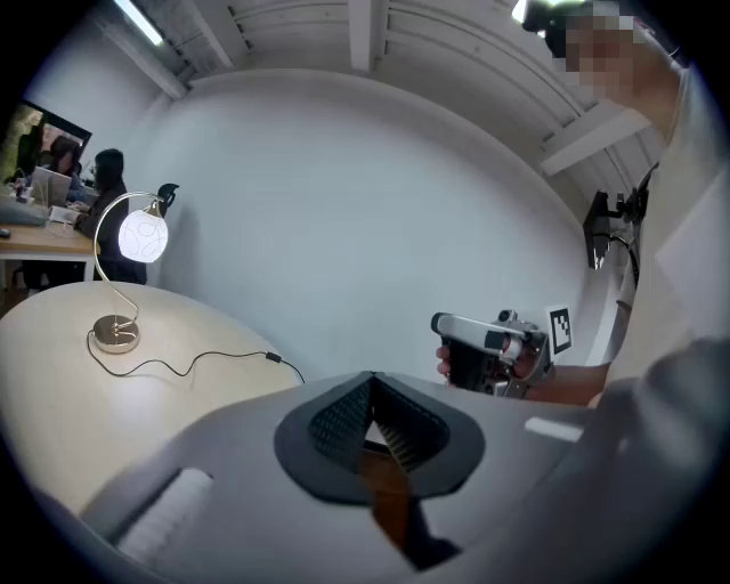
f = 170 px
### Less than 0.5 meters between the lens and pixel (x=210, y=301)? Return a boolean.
False

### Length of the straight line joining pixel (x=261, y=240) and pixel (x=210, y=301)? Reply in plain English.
The distance is about 0.550 meters.

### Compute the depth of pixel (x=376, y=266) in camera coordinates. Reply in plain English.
Estimated at 0.970 meters.

